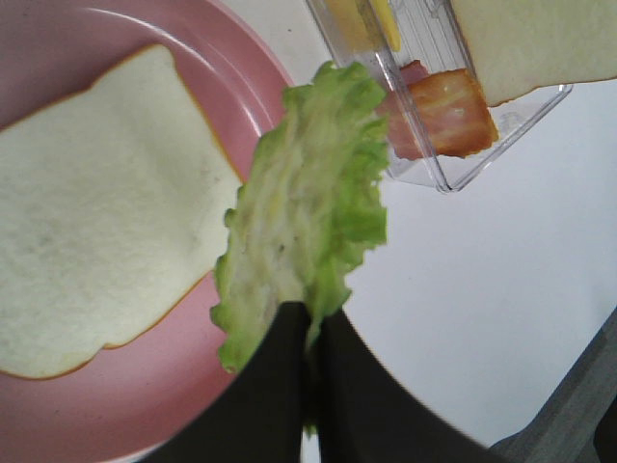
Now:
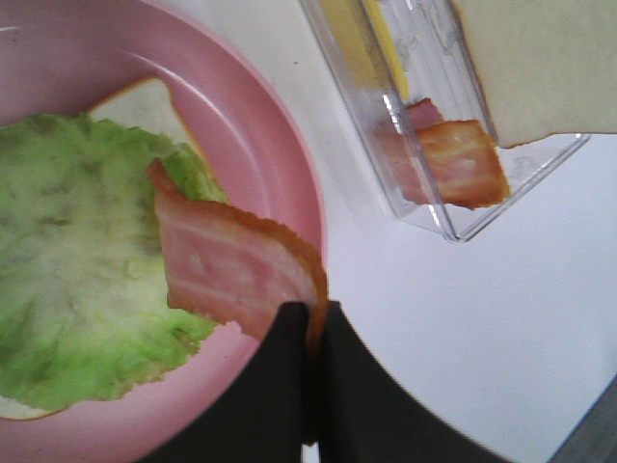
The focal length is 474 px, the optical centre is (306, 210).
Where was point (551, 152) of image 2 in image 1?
[536, 106]
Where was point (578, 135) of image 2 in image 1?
[561, 87]
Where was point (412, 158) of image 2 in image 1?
[404, 114]
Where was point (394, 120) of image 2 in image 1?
[387, 76]
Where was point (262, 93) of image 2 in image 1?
[260, 55]
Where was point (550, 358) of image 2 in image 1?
[546, 308]
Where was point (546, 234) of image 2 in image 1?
[536, 190]
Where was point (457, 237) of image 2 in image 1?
[450, 188]
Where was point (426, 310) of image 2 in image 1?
[425, 265]
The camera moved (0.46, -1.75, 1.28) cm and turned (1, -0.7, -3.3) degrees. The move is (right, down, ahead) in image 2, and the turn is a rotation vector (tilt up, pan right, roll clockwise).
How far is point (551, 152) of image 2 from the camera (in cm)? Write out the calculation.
In image 1: (536, 106)
Lens distortion: small
With the camera's turn undone = (536, 106) rotated by (-1, 0.7, 3.3) degrees = (548, 128)
Shift in y = 128 - 152 = -24 px
Pixels from centre = 128 - 210 = -82 px
Depth = (focal length * move down - pixels from centre * move ahead) / shift = (474 * (-1.75) - (-82) * 1.28) / (-24) = (-829.5 - (-104.96)) / (-24) = -724.54 / (-24) = 30.2 cm
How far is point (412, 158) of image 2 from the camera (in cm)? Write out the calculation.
In image 1: (404, 114)
Lens distortion: small
With the camera's turn undone = (404, 114) rotated by (-1, 0.7, 3.3) degrees = (415, 128)
Shift in y = 128 - 158 = -30 px
Pixels from centre = 128 - 210 = -82 px
Depth = (focal length * move down - pixels from centre * move ahead) / shift = (474 * (-1.75) - (-82) * 1.28) / (-30) = (-829.5 - (-104.96)) / (-30) = -724.54 / (-30) = 24.2 cm
